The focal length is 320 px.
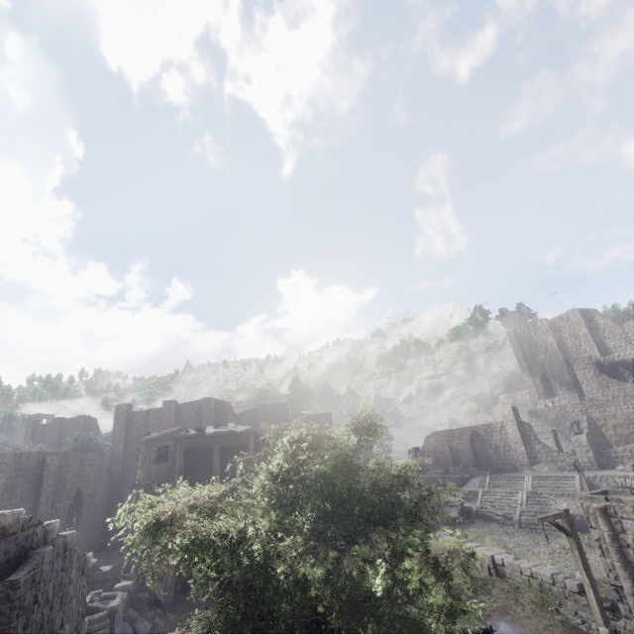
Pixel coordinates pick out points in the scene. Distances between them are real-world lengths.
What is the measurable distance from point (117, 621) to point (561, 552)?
81.5 feet

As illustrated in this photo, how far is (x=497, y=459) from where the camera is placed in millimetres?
34875

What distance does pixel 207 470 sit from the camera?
879 inches

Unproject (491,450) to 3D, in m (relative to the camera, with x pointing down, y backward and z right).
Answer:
(14.92, -35.50, 19.58)

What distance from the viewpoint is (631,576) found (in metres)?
12.1

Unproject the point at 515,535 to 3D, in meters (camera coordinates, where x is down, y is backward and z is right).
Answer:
(16.13, -23.41, 14.67)

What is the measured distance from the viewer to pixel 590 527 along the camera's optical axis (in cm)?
1346

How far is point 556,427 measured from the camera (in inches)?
1737

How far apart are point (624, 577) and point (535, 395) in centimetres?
4374

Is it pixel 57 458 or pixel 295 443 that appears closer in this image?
pixel 295 443

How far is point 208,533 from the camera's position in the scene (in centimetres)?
572

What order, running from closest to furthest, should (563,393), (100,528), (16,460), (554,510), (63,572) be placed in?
(63,572) → (16,460) → (554,510) → (100,528) → (563,393)

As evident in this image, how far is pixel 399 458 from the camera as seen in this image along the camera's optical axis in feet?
212

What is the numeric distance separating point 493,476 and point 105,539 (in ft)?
125

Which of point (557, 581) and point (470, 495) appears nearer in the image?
point (557, 581)

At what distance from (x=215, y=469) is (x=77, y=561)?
11.0 metres

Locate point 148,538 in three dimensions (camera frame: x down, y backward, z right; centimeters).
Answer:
(357, -511, -272)

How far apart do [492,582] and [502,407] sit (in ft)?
200

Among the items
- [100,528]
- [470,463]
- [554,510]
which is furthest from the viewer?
[470,463]

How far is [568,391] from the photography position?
4634 centimetres

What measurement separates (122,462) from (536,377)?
5787cm

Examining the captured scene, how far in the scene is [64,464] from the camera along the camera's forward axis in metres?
25.7

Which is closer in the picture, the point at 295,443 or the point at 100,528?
the point at 295,443
